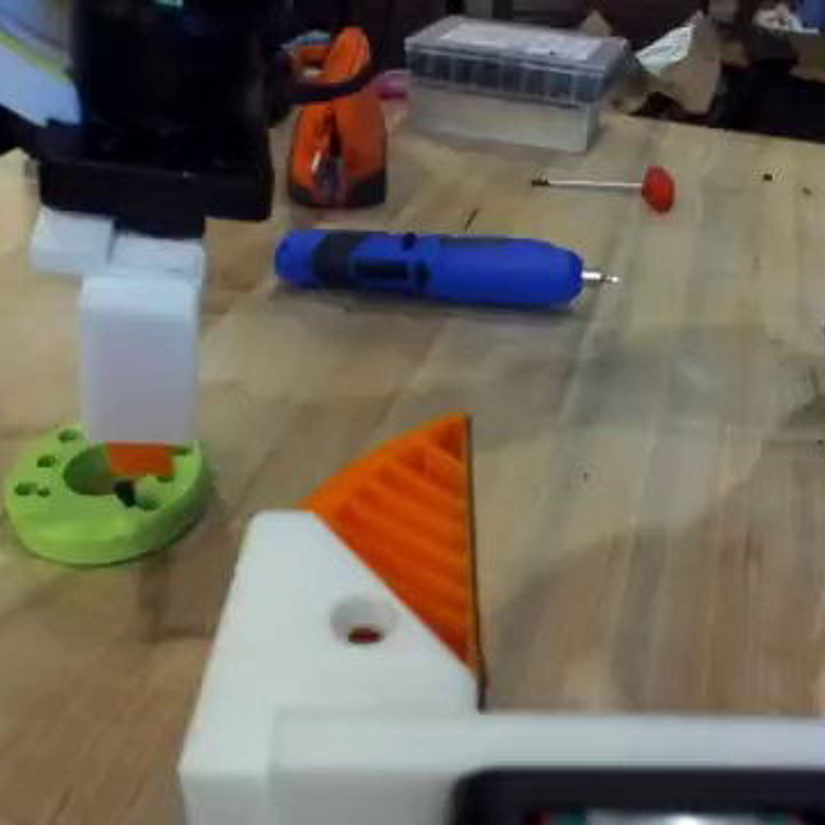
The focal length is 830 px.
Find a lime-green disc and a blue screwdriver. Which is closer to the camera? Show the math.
Lime-green disc: pixel (88, 530), depth: about 35.5 cm
Blue screwdriver: pixel (443, 266), depth: about 54.0 cm
Comparison: 35.5 < 54.0
Answer: lime-green disc
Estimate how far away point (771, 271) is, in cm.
63.7
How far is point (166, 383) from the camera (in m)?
0.29
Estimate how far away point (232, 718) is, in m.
0.11
